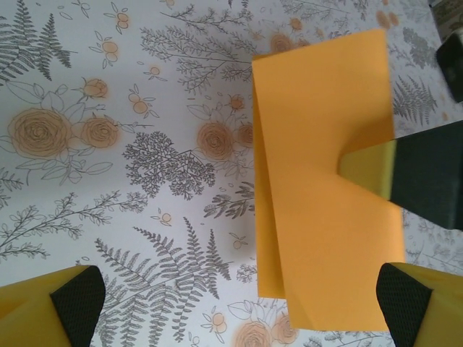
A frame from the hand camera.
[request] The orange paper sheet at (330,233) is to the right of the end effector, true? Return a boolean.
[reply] true
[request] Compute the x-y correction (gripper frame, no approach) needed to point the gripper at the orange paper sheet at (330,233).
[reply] 6.3 cm to the right, then 4.8 cm down
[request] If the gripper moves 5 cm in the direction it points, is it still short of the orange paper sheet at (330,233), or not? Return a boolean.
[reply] true
